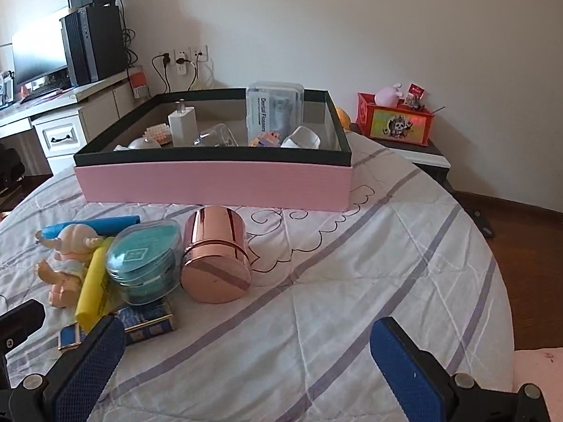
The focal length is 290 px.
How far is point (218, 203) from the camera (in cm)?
27.7
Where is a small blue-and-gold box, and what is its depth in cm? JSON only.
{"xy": [149, 322], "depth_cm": 16.7}
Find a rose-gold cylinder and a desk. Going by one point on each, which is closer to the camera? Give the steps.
Rose-gold cylinder: at (215, 253), depth ≈ 17.2 cm
Desk: at (13, 116), depth ≈ 95.6 cm
Depths: 17.2 < 95.6
Closer to the camera: rose-gold cylinder
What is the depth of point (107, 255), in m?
0.18
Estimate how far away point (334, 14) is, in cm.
99.9
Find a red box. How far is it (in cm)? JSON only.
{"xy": [393, 122], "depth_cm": 108.7}
